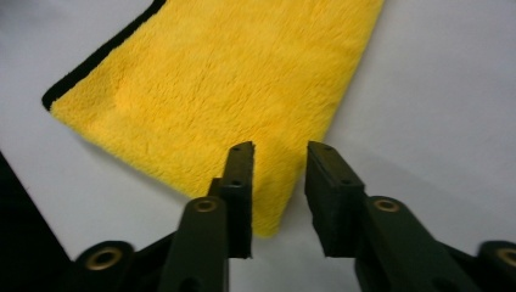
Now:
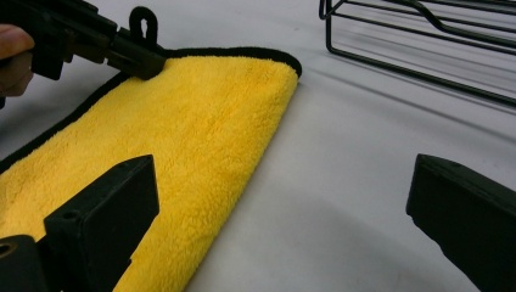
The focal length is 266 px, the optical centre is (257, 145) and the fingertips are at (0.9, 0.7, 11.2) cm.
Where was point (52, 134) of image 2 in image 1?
[138, 25]
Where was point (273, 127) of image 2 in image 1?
[381, 4]
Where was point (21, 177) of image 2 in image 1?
[120, 63]
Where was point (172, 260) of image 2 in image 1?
[309, 122]
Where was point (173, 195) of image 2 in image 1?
[289, 71]
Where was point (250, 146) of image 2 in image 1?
[362, 24]
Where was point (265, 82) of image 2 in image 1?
out of view
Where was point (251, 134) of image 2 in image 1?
[361, 12]
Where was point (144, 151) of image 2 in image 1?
[243, 36]
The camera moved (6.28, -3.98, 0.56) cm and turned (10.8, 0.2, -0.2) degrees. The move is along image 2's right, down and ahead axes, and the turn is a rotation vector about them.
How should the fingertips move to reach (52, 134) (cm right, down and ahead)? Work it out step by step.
Same point in image 1: (138, 25)
Lens distortion: small
Corrected for the turn = (138, 25) rotated by (-10.8, -0.2, 0.2) degrees = (145, 81)
Disparity in x = 145 − 52 = 93 px
Pixels from centre = 145 − 257 = -112 px
Depth = (focal length × move right − pixels from centre × move ahead) / disparity = (266 × 6.28 − (-112) × 0.56) / 93 = (1670.48 − (-62.72)) / 93 = 1733.2 / 93 = 18.6 cm
Right of the camera ≈ -14.5 cm
Down from the camera ≈ -0.8 cm
From the fingertips = (right, down, depth) − fingertips = (-14.5, -0.8, 18.6) − (0.9, 0.7, 11.2) = (-15.4, -1.5, 7.4) cm
Would the fingertips close on that exact spot? no
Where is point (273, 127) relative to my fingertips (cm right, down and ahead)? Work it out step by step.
Same point in image 1: (381, 4)
Lens distortion: small
Corrected for the turn = (381, 4) rotated by (-10.8, -0.2, 0.2) degrees = (371, 64)
Disparity in x = 371 − 273 = 98 px
Pixels from centre = 371 − 257 = 114 px
Depth = (focal length × move right − pixels from centre × move ahead) / disparity = (266 × 6.28 − 114 × 0.56) / 98 = (1670.48 − 63.84) / 98 = 1606.64 / 98 = 16.4 cm
Right of the camera = (x − centre x) × depth / focal length = (273 − 257) × 16.4 / 266 = 1.0 cm
Down from the camera = (y − centre y) × depth / focal length = (127 − 145) × 16.4 / 266 = -1.1 cm
From the fingertips = (right, down, depth) − fingertips = (1.0, -1.1, 16.4) − (0.9, 0.7, 11.2) = (0.1, -1.8, 5.2) cm
Would the fingertips close on that exact spot? no
